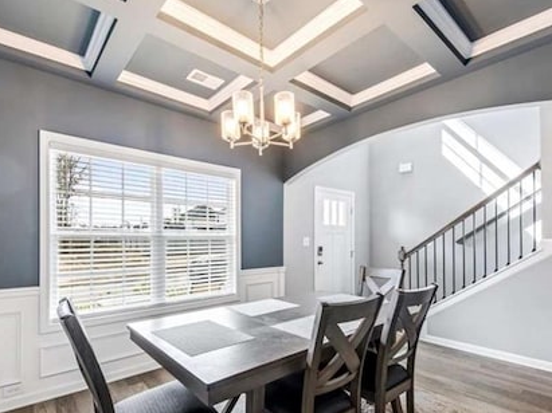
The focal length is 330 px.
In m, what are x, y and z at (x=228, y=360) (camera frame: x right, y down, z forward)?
(-0.21, 0.68, 1.38)

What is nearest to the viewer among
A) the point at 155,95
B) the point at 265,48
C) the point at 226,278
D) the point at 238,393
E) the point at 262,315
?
the point at 238,393

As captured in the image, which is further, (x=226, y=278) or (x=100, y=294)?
(x=226, y=278)

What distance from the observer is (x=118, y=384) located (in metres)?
2.85

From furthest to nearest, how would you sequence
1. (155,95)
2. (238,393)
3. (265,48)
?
1. (155,95)
2. (265,48)
3. (238,393)

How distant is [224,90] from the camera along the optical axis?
10.8 ft

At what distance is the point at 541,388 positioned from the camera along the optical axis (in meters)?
2.78

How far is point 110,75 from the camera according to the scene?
9.40ft

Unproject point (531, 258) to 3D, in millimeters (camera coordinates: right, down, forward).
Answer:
(2632, 552, 3410)

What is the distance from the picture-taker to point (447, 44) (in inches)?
97.1

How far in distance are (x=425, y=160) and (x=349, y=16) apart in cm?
387

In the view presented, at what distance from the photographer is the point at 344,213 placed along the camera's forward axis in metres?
5.78

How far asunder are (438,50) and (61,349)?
12.3 ft

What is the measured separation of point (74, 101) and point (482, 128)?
5174mm

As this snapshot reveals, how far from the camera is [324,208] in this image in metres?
5.42

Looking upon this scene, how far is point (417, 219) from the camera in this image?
553 centimetres

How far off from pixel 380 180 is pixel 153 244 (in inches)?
170

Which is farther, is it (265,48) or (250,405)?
(265,48)

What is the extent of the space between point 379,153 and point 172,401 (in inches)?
220

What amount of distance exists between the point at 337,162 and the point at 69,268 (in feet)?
13.9

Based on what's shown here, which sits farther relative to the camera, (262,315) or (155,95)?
(155,95)

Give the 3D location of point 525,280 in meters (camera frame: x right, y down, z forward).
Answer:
(2.58, 0.79, 3.40)

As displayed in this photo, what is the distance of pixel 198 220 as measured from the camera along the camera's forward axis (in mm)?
3671
